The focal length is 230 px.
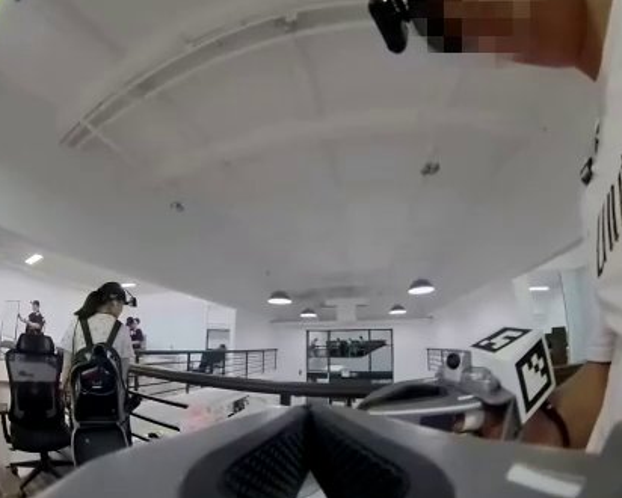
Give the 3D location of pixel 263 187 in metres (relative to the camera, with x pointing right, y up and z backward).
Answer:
(-0.709, 0.940, -3.439)

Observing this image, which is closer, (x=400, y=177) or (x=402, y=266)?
(x=400, y=177)

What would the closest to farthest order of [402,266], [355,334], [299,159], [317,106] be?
[317,106]
[299,159]
[402,266]
[355,334]

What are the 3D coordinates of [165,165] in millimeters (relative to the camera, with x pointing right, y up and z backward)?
(-1978, 1239, -2827)

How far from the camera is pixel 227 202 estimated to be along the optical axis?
366.5 cm

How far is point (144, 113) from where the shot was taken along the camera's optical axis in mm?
2107

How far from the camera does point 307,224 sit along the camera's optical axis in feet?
13.792

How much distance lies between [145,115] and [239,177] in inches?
57.35

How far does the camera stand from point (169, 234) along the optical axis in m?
3.538

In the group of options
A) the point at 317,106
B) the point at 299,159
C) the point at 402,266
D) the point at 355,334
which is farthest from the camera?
the point at 355,334

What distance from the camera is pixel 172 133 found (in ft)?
7.978

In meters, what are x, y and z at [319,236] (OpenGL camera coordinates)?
(0.163, 0.255, -4.496)

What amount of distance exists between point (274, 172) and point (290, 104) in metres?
1.031

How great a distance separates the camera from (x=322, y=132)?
8.672 ft

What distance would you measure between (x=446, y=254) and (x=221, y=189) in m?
4.717

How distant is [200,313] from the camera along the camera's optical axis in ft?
18.994

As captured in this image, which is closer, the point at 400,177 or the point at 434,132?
the point at 434,132

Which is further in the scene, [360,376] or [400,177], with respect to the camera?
[360,376]

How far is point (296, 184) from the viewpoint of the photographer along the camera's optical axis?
134.03 inches

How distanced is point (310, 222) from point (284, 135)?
1.760m

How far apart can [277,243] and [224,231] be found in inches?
43.02

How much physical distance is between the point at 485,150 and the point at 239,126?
3.039 meters

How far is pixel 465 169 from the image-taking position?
9.448ft
